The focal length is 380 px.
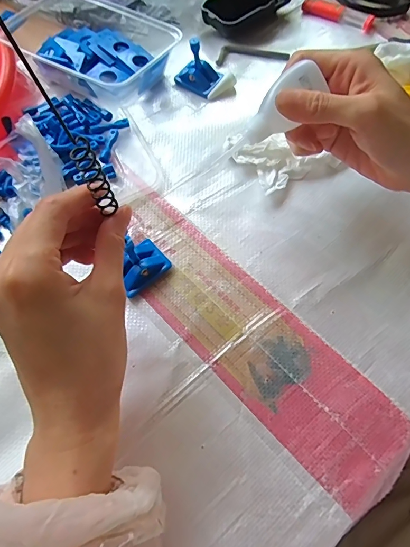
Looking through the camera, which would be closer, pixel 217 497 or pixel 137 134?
pixel 217 497

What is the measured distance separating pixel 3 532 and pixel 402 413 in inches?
9.48

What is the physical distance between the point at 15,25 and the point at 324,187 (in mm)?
434

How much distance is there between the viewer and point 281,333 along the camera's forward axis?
285 millimetres

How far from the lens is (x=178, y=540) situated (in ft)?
0.75

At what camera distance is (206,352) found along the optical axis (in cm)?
28.1

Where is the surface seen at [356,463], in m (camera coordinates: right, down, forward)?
(0.098, 0.123, 0.247)

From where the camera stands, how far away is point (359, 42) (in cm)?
42.9

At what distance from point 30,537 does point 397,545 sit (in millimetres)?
363

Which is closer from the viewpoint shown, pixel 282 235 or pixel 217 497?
pixel 217 497

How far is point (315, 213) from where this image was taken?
0.33m

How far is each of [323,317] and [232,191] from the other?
0.452 feet

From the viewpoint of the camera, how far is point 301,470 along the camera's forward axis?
0.25m

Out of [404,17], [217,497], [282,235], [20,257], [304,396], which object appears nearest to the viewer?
[20,257]

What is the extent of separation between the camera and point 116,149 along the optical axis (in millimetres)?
367

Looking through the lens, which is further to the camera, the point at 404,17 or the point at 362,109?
the point at 404,17

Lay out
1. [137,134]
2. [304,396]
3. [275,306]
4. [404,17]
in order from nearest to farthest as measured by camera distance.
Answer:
[304,396], [275,306], [137,134], [404,17]

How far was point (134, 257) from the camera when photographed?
29.1cm

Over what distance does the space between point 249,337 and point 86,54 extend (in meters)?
0.35

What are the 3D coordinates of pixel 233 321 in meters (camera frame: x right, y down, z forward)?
(0.022, 0.037, 0.289)

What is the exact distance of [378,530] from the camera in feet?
1.27

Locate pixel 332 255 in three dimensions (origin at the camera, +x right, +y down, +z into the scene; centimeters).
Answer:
(10.5, -1.5, 31.5)
